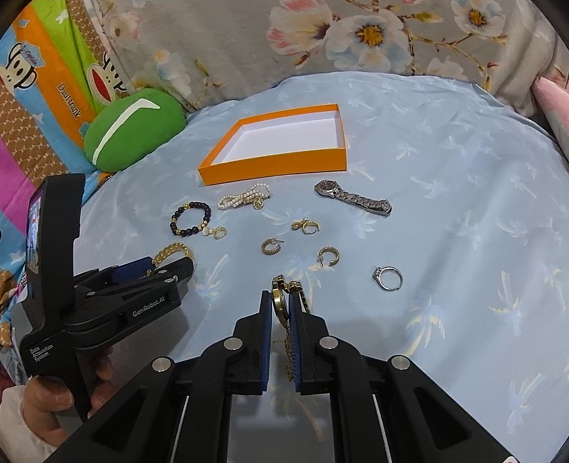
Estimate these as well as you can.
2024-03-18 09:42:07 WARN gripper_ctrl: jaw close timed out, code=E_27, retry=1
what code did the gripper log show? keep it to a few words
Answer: E_27
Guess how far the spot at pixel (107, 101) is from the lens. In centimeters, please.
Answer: 56.3 centimetres
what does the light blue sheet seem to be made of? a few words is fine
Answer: some kind of fabric
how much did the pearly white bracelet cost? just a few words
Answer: can't tell from a photo
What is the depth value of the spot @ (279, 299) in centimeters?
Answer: 11.4 centimetres
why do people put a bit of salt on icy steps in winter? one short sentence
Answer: salt lowers the freezing point of water, so the ice melts.
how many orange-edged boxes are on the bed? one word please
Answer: one
